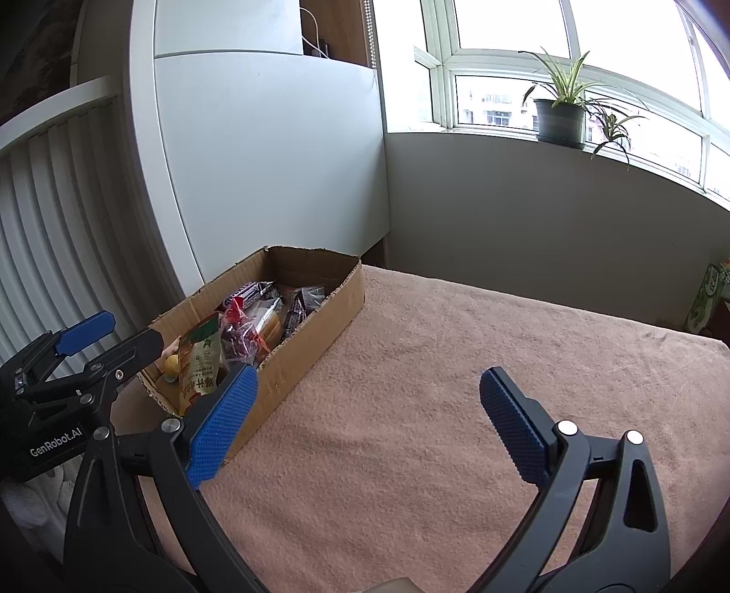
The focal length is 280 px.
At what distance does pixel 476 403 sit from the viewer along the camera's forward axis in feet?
0.71

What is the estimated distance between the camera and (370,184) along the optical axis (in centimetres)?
73.0

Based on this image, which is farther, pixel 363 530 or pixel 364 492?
pixel 364 492

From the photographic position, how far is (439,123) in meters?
1.22

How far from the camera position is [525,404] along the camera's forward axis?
0.248ft

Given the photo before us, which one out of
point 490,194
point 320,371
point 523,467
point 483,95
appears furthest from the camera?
point 483,95

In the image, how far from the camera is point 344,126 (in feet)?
1.88

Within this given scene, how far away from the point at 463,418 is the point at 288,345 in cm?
15.8

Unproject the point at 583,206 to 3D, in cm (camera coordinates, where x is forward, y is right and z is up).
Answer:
(54.4, 56.3, 21.2)

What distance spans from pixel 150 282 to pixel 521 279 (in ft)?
2.98

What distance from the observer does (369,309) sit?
34.7cm

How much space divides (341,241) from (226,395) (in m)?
0.61

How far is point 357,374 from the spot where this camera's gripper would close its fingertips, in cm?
14.0

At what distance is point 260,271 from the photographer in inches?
15.31

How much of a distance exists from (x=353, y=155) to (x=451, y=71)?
1.00 m

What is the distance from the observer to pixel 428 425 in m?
0.21

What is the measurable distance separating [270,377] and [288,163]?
15.77 inches

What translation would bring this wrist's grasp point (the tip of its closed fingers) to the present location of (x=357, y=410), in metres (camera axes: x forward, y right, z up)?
(0.096, -0.009, -0.069)

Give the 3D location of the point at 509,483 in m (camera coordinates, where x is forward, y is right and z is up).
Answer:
(0.149, 0.105, -0.143)

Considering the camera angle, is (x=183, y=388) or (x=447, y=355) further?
(x=447, y=355)

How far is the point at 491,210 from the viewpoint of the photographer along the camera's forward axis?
2.269 feet

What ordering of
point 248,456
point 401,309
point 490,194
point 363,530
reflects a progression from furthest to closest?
1. point 490,194
2. point 401,309
3. point 248,456
4. point 363,530

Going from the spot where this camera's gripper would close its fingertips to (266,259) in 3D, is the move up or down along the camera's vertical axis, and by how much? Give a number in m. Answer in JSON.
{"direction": "up", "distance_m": 0.078}

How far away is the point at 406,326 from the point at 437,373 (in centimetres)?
7.3

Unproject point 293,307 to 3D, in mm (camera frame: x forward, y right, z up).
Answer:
(267, -71, -19)

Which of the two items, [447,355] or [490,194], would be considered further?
[490,194]

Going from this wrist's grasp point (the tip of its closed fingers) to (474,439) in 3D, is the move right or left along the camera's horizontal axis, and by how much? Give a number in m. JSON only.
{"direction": "right", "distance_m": 0.085}
